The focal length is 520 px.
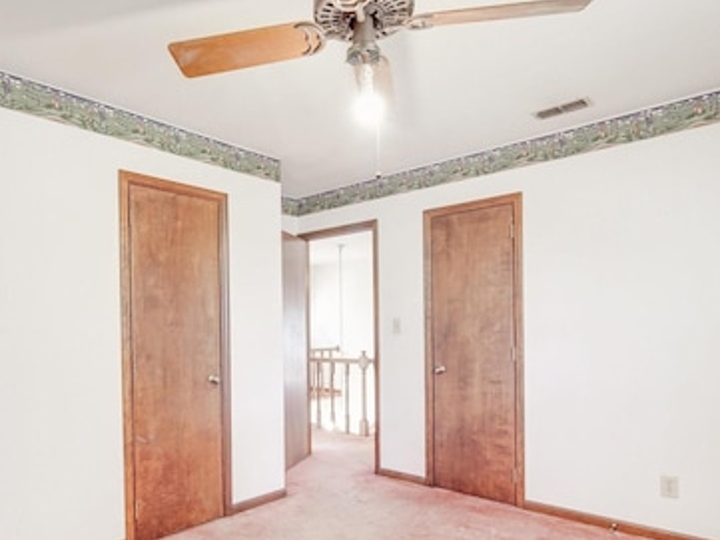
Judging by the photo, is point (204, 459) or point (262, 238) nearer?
point (204, 459)

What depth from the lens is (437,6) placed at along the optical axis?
221cm

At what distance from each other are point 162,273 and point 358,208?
203cm

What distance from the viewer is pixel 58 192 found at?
2627mm

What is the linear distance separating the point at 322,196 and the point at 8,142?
2798mm

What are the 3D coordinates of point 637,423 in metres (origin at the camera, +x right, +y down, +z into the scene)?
(1.63, 0.94, 3.23)

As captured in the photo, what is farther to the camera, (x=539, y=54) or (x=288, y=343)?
(x=288, y=343)

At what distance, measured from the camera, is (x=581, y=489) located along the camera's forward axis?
3.37m

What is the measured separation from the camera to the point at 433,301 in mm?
4121

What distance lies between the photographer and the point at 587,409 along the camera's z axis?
11.2 feet

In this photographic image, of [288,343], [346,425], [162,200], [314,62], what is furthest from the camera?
[346,425]

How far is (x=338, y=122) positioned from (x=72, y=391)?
216 cm

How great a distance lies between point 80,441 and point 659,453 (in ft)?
10.7

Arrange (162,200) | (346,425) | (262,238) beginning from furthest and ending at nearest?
(346,425) > (262,238) > (162,200)

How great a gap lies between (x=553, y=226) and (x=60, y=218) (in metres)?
3.00

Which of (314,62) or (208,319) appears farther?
(208,319)

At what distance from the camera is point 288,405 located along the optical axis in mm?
4618

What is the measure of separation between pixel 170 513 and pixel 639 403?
2.89 m

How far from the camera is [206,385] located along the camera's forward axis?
10.6 ft

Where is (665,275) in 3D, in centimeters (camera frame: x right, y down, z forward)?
(172, 7, 323)

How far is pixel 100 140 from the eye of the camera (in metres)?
2.85

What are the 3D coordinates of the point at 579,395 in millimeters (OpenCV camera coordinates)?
(1379, 830, 3451)

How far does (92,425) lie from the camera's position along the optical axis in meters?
2.60
